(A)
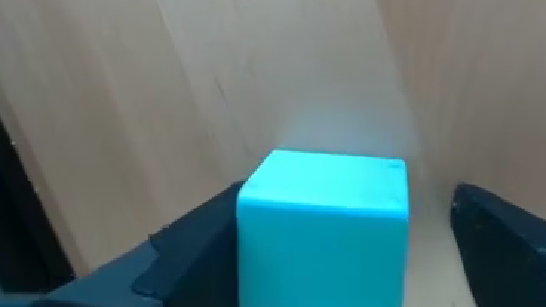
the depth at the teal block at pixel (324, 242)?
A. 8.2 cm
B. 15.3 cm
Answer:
A.
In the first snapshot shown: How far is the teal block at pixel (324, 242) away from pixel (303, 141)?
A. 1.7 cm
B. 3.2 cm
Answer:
B.
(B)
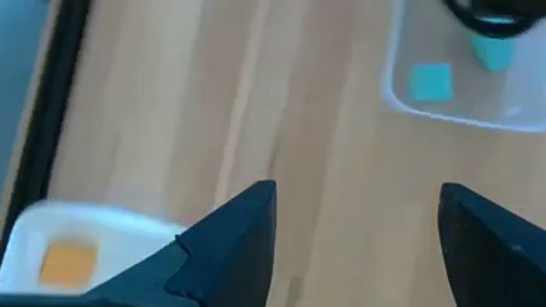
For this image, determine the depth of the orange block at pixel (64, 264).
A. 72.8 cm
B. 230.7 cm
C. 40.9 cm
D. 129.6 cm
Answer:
C.
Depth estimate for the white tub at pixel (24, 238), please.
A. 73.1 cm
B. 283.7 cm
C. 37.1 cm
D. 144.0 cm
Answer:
C.
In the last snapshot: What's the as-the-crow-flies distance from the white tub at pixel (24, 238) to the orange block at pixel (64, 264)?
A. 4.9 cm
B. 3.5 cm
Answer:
A.
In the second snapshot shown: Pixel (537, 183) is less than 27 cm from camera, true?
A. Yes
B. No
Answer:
B.
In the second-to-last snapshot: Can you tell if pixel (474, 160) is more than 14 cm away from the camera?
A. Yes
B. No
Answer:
B.
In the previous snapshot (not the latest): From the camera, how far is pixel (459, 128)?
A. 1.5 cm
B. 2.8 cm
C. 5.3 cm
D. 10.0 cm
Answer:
D.
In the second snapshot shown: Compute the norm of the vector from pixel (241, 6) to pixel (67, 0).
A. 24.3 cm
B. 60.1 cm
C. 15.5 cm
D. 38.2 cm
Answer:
C.
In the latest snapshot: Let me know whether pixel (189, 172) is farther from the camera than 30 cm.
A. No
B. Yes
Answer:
B.
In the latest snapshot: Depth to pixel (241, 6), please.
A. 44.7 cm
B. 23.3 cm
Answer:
A.
